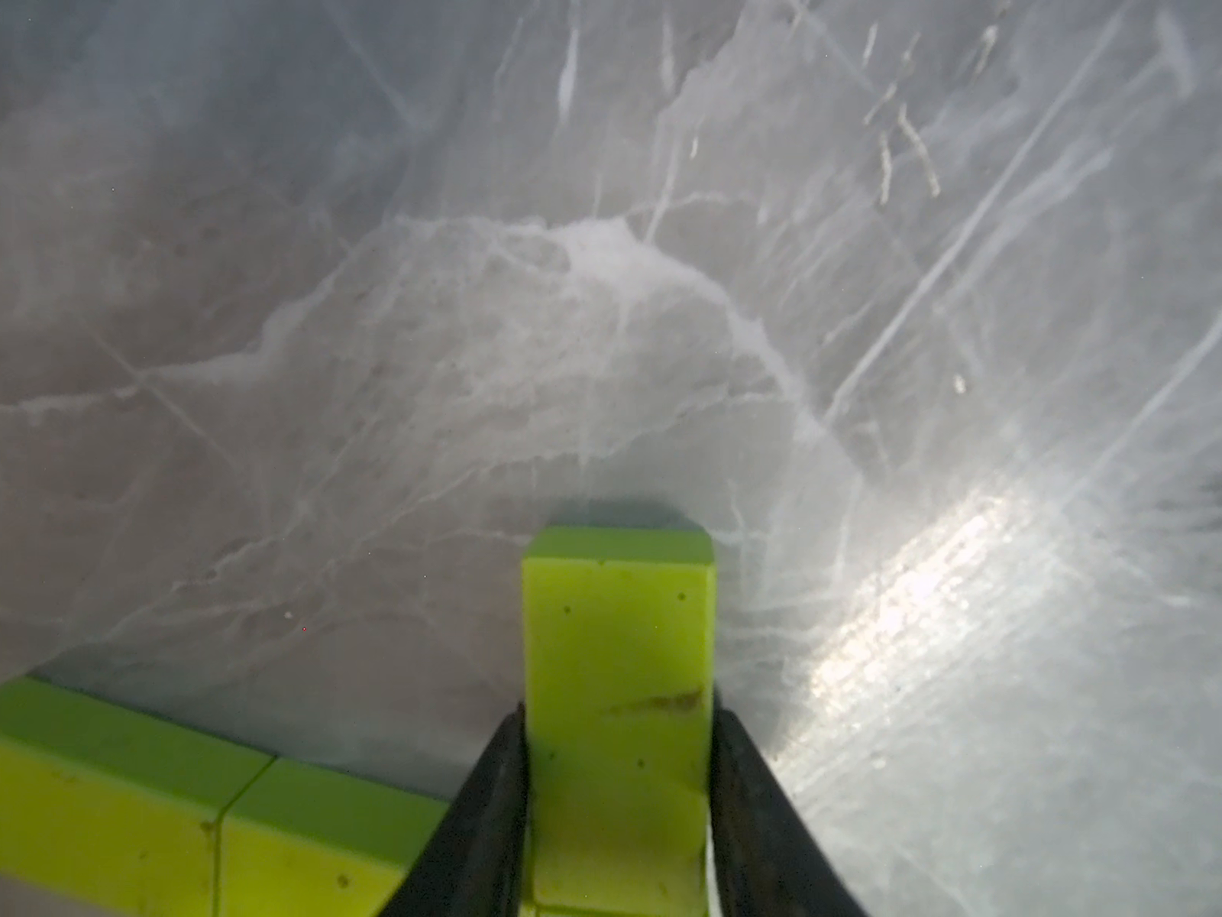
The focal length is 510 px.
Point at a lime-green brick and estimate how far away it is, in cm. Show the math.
Location: (619, 620)
Opposite edges: (525, 721), (711, 721)
Size in pixels = 711 − 525 = 186 px
Actual size ≈ 3.0 cm
Depth = focal length × actual size / size in pixels = 510 × 3.0 / 186 = 8.2 cm
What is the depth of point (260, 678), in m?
0.104
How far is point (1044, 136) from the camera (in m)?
0.073
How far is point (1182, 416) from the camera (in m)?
0.078
